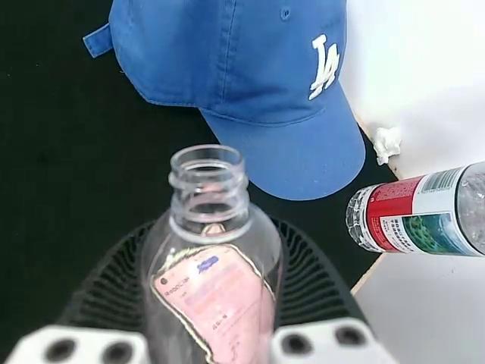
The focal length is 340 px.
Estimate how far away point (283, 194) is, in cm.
29.2
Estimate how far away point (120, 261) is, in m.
0.103
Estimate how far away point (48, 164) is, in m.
0.245
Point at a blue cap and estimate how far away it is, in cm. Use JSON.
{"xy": [256, 64], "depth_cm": 21.6}
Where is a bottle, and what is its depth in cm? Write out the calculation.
Pixel: (432, 214)
Opposite edges: (415, 177), (415, 252)
Size in the image = 252 − 177 = 75 px
Actual size ≈ 5.4 cm
Distance = focal length × actual size ÷ size in the image = 340 × 5.4 ÷ 75 = 24.5 cm
